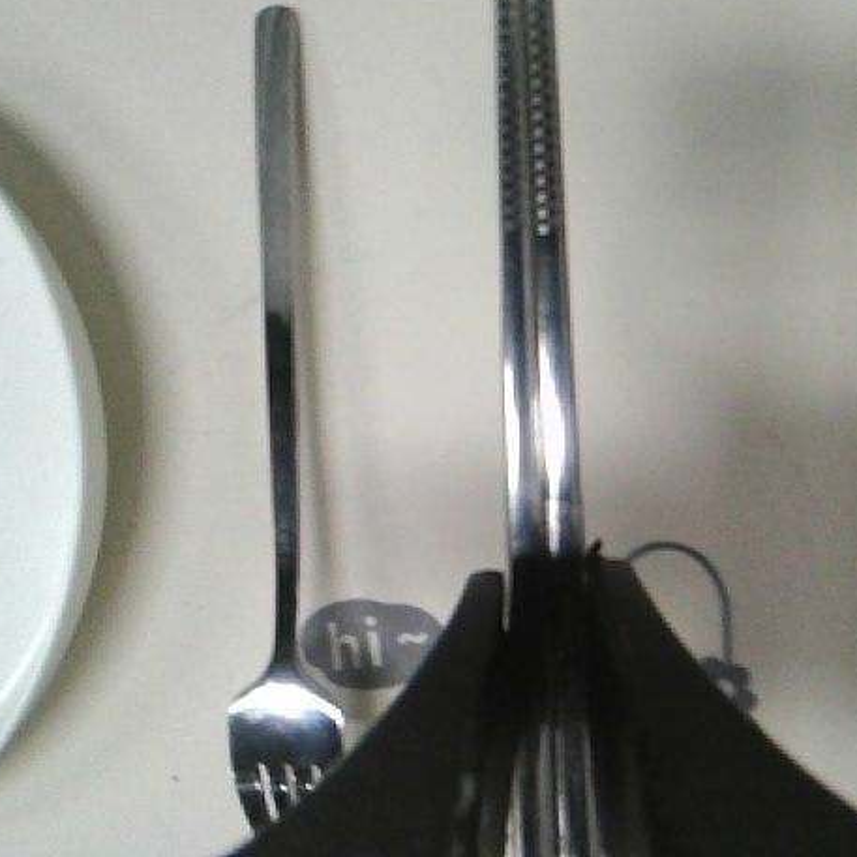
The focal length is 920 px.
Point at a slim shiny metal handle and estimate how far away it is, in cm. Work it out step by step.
Location: (280, 89)
Edges: (276, 6), (294, 656)
Size in the image = √((294 − 276)² + (656 − 6)²) = 650 px
Actual size ≈ 13.9 cm
Distance = focal length × actual size / size in the image = 920 × 13.9 / 650 = 19.7 cm
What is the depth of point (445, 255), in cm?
19.5
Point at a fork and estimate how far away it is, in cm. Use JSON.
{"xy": [284, 724], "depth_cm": 19.0}
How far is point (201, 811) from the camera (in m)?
0.20
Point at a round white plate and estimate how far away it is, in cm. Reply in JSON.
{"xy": [21, 405], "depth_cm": 20.7}
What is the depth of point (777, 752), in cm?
7.4
